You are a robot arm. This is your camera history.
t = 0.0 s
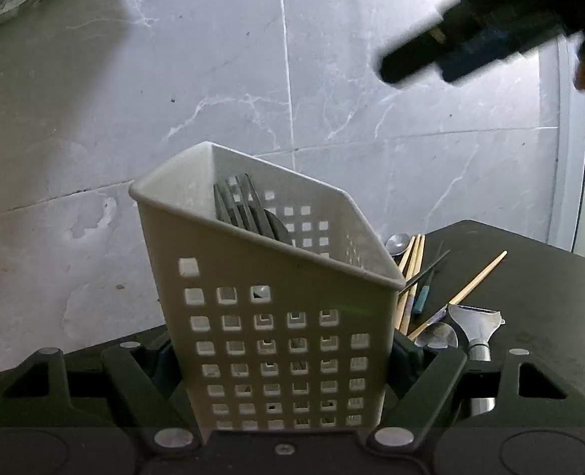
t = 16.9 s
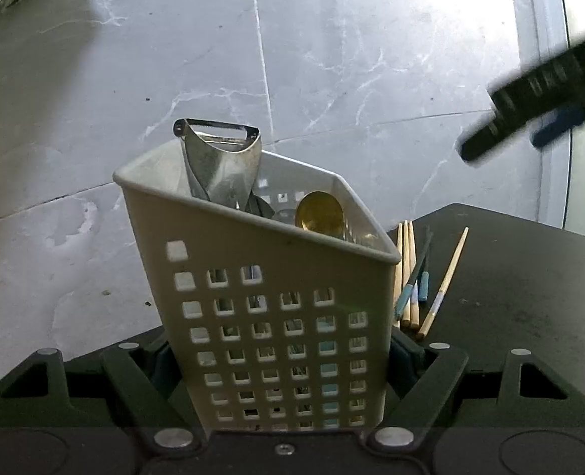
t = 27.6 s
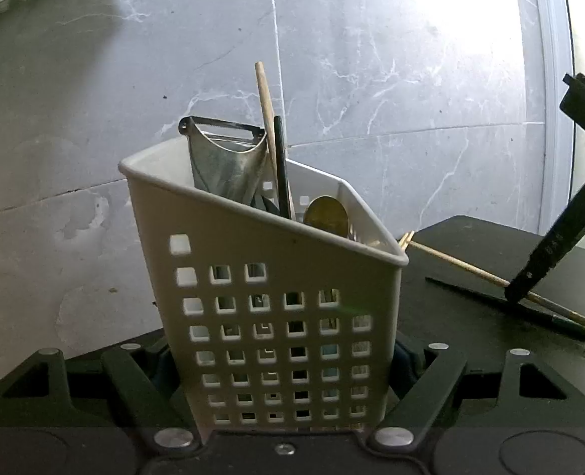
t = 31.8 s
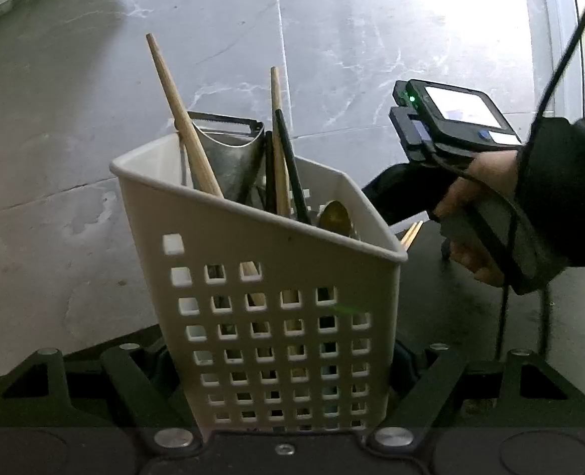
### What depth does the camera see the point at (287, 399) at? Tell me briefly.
It's about 12 centimetres away.

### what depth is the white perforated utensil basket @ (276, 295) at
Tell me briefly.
Roughly 10 centimetres.

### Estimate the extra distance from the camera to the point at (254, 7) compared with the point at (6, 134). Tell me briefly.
Close to 8 centimetres.

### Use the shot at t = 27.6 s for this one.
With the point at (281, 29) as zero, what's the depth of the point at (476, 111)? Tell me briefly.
The point at (476, 111) sits 21 centimetres further back.

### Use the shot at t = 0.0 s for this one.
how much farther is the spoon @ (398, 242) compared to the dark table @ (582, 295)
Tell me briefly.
Roughly 15 centimetres.

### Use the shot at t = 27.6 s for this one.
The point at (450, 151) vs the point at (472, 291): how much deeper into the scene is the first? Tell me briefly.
17 centimetres, approximately.

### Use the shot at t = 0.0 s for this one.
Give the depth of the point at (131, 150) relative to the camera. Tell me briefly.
It's 28 centimetres away.

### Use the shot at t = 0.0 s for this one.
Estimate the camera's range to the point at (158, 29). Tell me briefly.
That's 26 centimetres.

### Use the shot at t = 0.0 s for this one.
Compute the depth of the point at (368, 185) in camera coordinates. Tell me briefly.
It's about 43 centimetres away.

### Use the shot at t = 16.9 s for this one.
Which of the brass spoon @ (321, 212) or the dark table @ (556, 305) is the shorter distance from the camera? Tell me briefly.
The brass spoon is nearer.

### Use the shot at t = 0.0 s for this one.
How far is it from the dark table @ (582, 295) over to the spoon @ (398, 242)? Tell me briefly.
I'd say 24 centimetres.

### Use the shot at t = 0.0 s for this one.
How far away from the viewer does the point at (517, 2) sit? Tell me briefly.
10 centimetres or so.

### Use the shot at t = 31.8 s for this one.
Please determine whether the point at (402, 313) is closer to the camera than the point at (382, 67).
Yes.

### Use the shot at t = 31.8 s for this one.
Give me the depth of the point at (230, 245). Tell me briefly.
It's about 10 centimetres away.

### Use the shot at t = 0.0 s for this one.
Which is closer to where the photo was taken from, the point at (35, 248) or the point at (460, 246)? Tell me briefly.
The point at (35, 248) is closest.

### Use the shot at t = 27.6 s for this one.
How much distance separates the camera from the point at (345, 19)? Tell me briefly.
36 centimetres from the camera.

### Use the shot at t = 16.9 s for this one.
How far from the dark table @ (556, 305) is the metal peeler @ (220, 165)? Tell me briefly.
31 centimetres or so.

